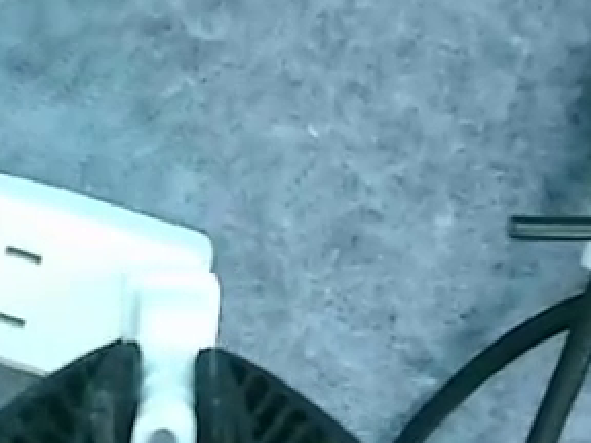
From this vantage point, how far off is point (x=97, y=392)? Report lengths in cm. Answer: Around 11.5cm
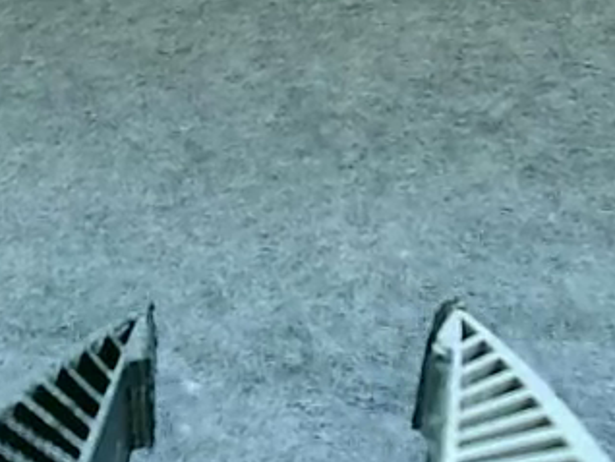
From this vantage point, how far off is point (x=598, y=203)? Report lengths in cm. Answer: Around 30.2cm
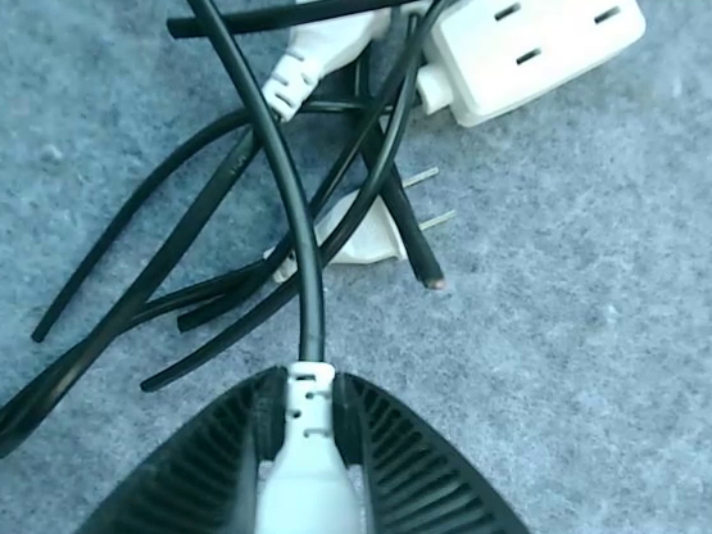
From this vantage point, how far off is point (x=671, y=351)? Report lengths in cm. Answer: Around 17.3cm
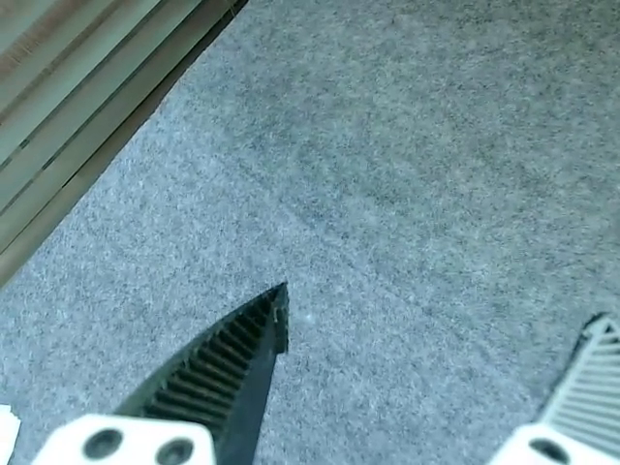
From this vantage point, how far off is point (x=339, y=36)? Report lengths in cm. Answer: Around 27.1cm
